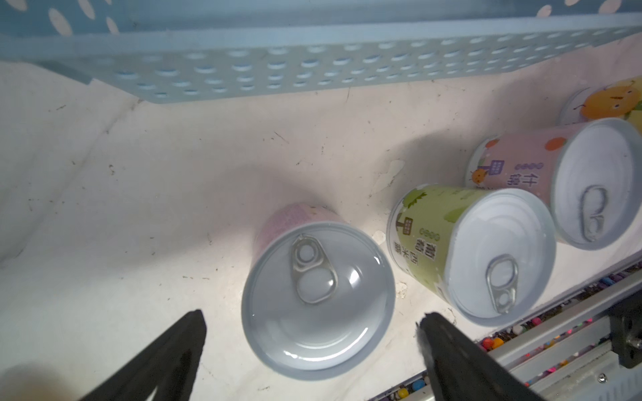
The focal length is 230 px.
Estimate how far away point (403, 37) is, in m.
0.08
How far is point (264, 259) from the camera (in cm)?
10.2
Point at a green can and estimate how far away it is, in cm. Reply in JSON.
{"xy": [471, 241], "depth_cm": 12.2}
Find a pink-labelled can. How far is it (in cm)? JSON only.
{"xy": [576, 164], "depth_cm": 13.1}
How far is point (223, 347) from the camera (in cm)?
16.4
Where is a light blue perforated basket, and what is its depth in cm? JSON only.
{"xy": [418, 39], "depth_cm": 8.1}
